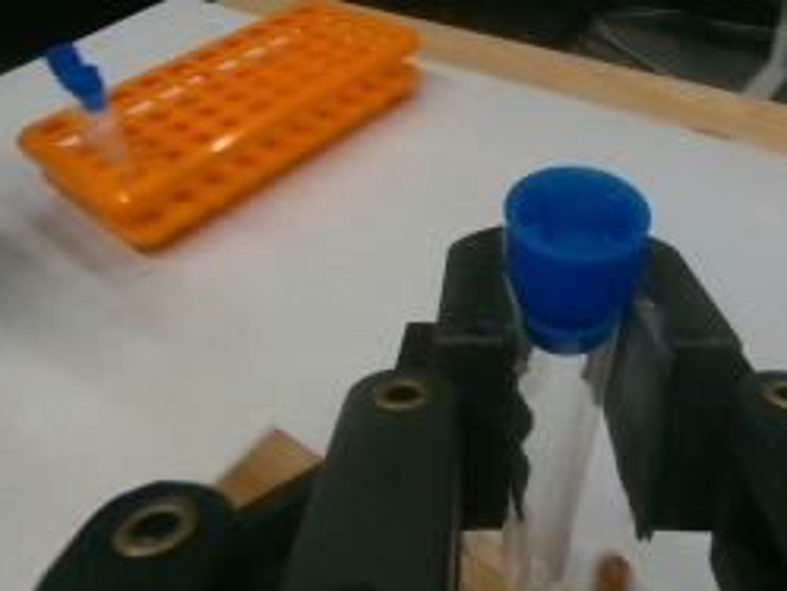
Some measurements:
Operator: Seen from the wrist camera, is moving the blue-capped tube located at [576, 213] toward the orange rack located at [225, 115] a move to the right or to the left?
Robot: left
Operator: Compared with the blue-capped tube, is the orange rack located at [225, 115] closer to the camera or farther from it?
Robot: farther
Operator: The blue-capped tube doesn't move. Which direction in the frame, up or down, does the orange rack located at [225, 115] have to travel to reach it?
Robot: down
